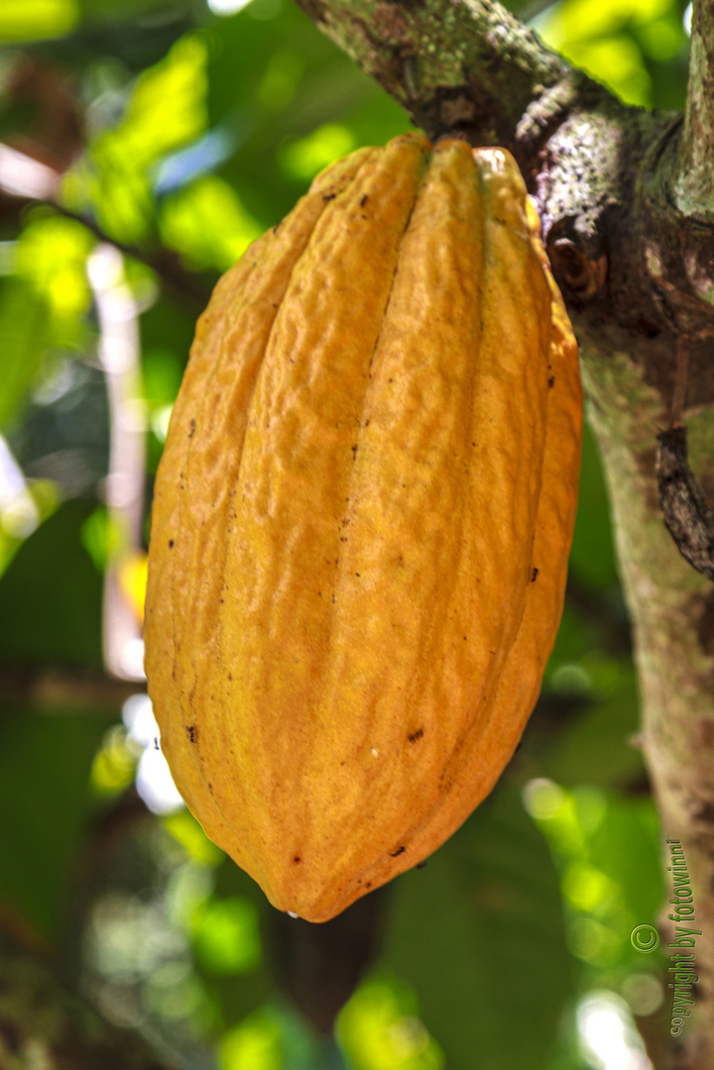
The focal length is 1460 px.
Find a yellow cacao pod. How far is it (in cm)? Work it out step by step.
Location: (365, 519)
Edge pixels: (296, 909), (429, 145)
Span in pixels = √((429 - 296)² + (909 - 145)²) = 775 px
Physical span ≈ 17.5 cm
Depth = focal length · physical span / span in pixels = 1460 · 17.5 / 775 = 33.0 cm
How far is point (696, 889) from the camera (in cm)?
42.7
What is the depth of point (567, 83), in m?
0.371
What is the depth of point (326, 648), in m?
0.318
